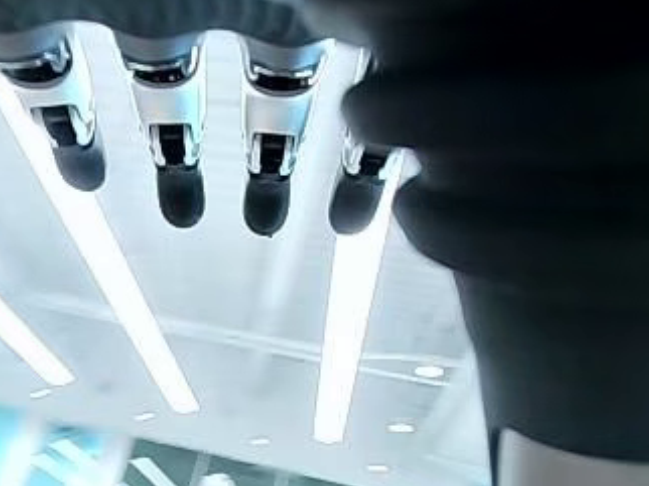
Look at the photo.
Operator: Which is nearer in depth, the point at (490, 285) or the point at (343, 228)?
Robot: The point at (490, 285), it seems.
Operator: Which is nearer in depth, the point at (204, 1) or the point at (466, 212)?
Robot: The point at (466, 212), it seems.
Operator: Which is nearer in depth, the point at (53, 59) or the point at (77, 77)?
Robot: The point at (53, 59), it seems.
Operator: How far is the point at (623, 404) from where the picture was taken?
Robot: Somewhere near 65 mm.
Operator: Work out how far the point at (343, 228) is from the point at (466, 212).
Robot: About 121 mm apart.
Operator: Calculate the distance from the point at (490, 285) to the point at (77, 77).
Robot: Somewhere around 112 mm.
